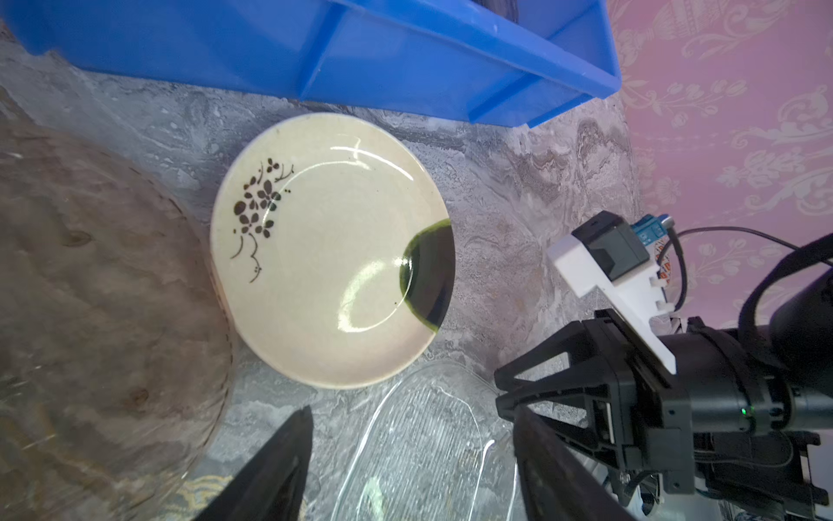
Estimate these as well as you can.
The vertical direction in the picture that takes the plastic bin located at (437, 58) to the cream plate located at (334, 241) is down.
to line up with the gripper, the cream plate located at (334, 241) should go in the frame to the right.
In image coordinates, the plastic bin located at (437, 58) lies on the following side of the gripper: right.
